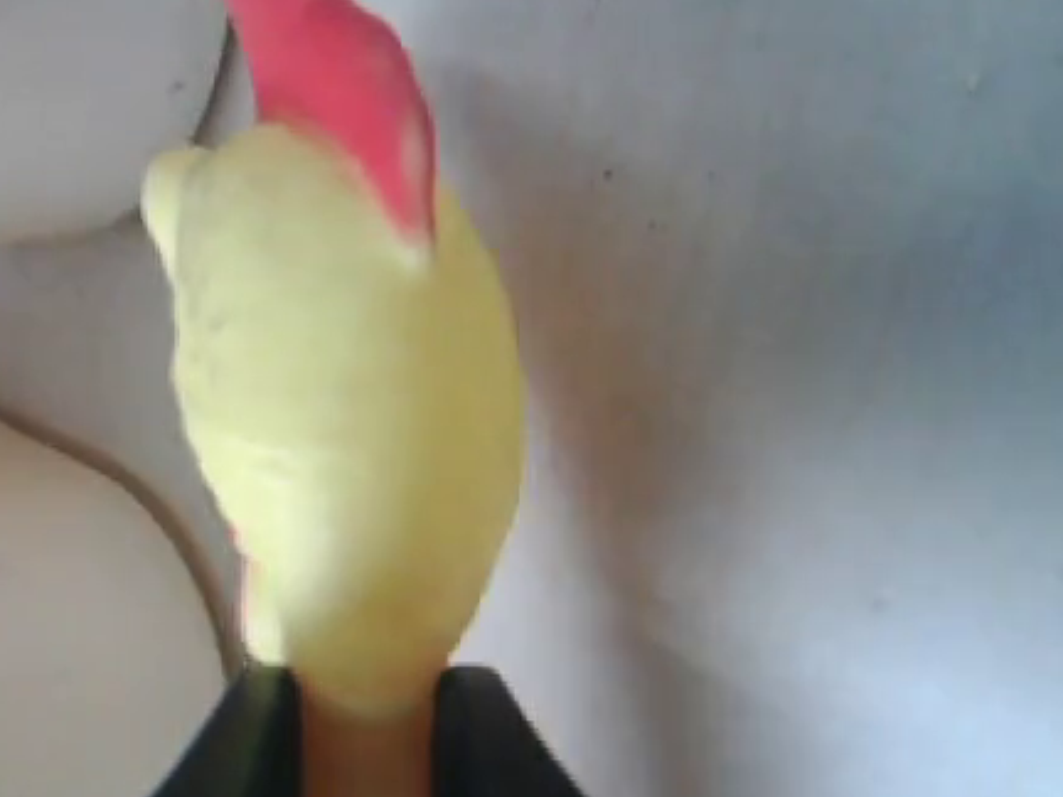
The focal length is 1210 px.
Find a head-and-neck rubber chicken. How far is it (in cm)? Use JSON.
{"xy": [348, 362], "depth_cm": 9.8}
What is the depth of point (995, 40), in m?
0.105
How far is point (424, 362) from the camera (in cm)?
9.9
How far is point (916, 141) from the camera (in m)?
0.111
